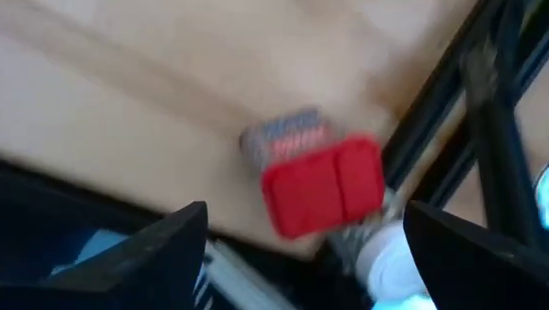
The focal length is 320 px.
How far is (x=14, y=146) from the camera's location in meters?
0.202

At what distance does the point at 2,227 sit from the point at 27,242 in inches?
0.69

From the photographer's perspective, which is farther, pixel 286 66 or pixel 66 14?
pixel 286 66

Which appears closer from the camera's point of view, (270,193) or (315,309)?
(270,193)

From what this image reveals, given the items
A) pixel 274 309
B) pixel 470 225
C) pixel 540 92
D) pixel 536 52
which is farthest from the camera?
pixel 540 92

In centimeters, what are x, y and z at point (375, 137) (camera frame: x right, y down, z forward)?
(8.2, -1.4, 26.0)

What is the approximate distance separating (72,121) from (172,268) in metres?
0.172

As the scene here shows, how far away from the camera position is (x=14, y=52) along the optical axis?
185 mm

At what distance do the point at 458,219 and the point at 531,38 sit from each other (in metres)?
0.235

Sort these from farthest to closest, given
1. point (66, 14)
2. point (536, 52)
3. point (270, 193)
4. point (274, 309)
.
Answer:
point (536, 52) > point (274, 309) > point (66, 14) > point (270, 193)

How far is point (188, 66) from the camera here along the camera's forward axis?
20.9cm

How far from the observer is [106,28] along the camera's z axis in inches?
7.53

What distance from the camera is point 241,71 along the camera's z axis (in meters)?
0.218

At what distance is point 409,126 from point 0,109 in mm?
273

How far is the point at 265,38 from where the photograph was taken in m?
0.214

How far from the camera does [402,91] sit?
251 mm

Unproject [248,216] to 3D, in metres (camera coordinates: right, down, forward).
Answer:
(-0.021, 0.049, 0.259)

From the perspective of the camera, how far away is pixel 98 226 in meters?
0.229

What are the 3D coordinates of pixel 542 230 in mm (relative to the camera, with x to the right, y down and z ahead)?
(133, 37, 156)

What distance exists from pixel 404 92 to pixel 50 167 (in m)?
0.257

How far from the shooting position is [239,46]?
0.212 meters

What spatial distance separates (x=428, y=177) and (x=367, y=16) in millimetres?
145

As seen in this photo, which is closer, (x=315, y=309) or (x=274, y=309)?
(x=274, y=309)
